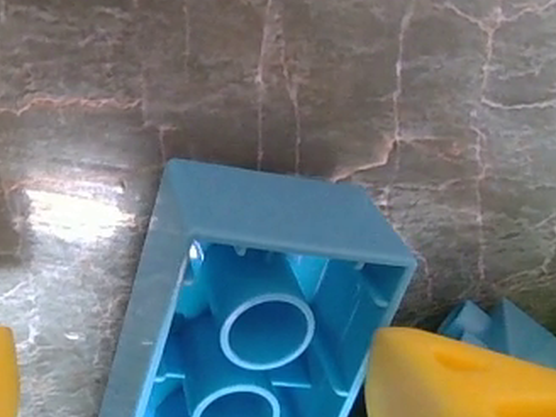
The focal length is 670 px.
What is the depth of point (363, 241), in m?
0.089
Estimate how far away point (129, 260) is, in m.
0.109
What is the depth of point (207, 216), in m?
0.088
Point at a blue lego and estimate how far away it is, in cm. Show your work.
Pixel: (241, 382)
Endpoints: (123, 323), (360, 388)
Span in the image = sqrt((360 - 123)^2 + (388 - 323)^2) = 246 px
Real span: about 3.7 cm
Depth = focal length * real span / span in the image = 670 * 3.7 / 246 = 10.1 cm
